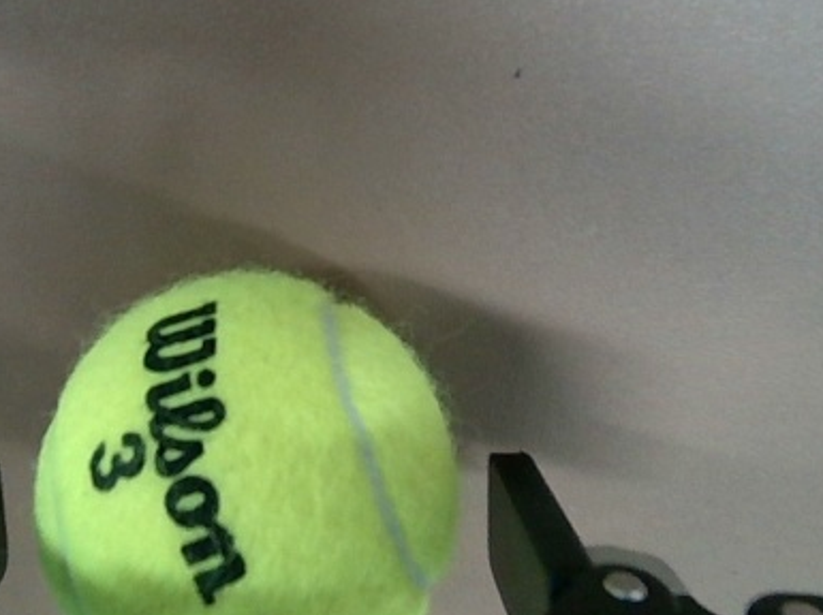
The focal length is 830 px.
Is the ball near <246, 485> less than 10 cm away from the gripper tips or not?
Yes

